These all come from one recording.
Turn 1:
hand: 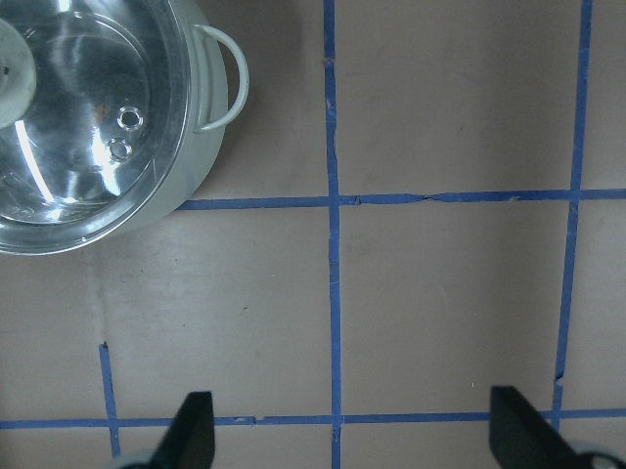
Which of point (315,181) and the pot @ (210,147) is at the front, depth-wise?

the pot @ (210,147)

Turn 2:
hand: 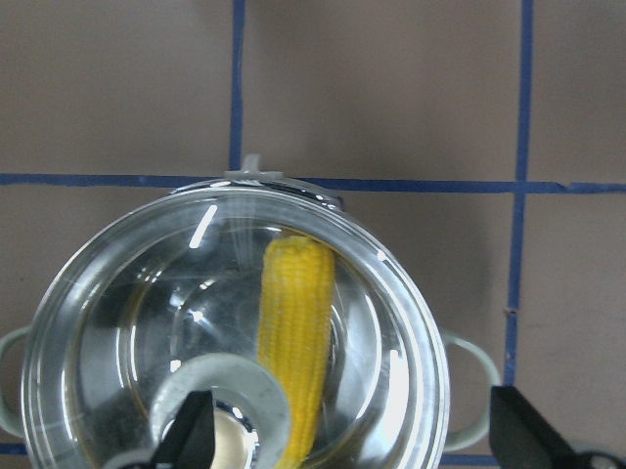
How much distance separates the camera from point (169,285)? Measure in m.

0.332 metres

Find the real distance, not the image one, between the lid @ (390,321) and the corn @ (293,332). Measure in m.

0.064 metres

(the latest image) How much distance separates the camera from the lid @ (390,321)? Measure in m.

0.287 metres

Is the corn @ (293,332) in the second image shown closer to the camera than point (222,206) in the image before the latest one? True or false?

true

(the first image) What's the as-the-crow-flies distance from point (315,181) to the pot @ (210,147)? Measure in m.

0.114 metres

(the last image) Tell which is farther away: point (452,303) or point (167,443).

point (452,303)

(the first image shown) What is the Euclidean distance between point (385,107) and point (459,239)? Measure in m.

0.150 metres

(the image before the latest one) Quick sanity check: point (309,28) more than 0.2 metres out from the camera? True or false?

true

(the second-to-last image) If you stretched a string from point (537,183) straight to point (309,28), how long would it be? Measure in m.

0.265 metres

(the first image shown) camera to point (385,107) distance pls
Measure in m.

0.431 metres

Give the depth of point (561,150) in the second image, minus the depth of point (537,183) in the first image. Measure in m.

-0.064 metres

